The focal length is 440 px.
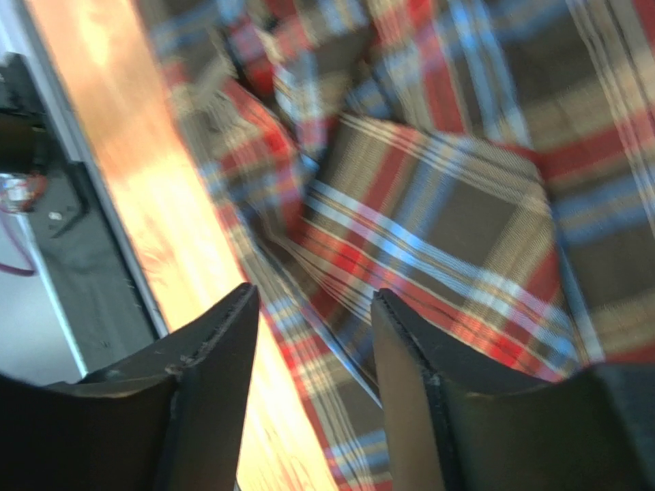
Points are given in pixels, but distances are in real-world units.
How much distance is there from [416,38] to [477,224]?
0.402ft

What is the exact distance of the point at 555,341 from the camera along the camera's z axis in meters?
0.255

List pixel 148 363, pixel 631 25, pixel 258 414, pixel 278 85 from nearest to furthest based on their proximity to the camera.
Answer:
pixel 148 363
pixel 631 25
pixel 278 85
pixel 258 414

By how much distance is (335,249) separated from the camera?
0.312 metres

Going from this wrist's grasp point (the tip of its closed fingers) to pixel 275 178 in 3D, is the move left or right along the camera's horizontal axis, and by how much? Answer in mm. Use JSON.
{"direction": "left", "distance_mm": 31}

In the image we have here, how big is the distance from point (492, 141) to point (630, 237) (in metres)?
0.090

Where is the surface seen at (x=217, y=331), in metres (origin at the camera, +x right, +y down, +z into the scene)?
(-0.025, 0.020, 0.100)

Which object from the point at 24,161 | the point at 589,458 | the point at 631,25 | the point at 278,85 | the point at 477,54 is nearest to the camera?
the point at 589,458

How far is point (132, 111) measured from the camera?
0.400 m

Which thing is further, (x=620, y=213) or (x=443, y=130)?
(x=443, y=130)

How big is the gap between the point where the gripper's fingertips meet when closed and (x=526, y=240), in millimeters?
168

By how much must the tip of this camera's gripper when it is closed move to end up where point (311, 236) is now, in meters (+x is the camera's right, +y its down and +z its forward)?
(-0.006, -0.023, 0.168)

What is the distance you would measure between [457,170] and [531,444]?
248 millimetres

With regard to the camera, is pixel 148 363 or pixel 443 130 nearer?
pixel 148 363

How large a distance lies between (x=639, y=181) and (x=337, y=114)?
176 millimetres

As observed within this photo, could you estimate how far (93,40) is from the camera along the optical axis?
0.413 metres

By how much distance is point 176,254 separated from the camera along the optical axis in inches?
15.62

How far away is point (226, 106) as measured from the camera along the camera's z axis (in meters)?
0.302

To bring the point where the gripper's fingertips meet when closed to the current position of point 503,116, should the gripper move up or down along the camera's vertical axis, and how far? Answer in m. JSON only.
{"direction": "up", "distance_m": 0.092}

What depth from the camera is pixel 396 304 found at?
0.122m

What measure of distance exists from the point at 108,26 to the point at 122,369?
0.430 metres

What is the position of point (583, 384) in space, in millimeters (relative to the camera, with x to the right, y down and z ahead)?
(20, 11, 35)

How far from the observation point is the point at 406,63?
282 mm

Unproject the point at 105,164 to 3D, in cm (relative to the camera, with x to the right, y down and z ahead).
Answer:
(-22.0, -8.0, 42.6)

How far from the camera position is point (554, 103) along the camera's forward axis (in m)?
0.247

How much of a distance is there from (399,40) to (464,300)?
0.171 meters
